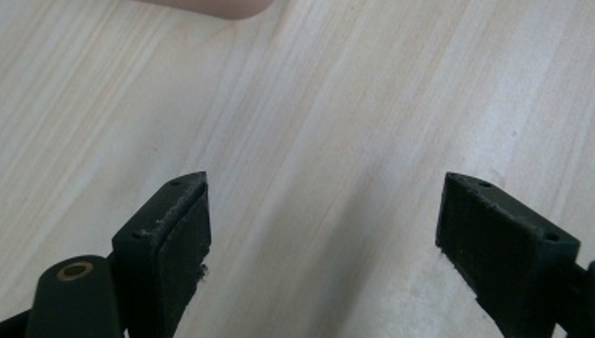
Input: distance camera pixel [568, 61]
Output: About 14.7 cm.
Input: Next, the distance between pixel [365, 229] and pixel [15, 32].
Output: Around 18.1 cm, point to point.
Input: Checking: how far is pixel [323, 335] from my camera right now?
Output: Looks like 13.4 cm.
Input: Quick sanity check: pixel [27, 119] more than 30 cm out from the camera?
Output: No
